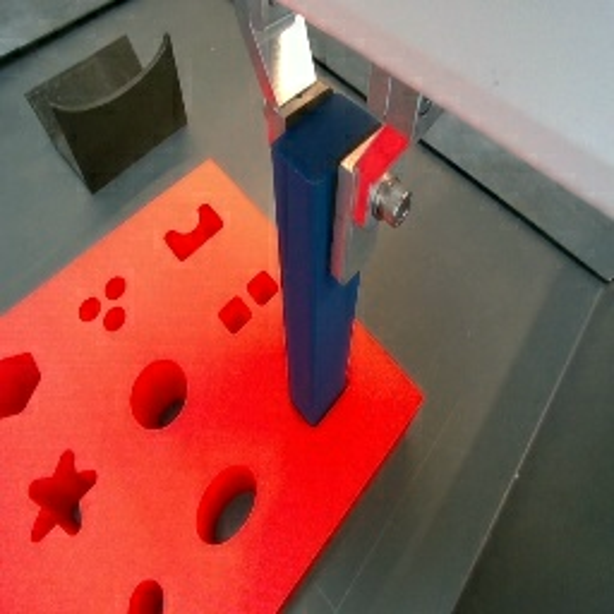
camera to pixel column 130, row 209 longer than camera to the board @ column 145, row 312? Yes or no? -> yes
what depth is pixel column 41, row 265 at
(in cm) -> about 33.9 cm
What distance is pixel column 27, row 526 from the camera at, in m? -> about 0.204 m
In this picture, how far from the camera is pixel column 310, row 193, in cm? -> about 11.4 cm
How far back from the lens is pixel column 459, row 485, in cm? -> about 26.3 cm
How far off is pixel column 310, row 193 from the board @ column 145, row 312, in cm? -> about 18.5 cm
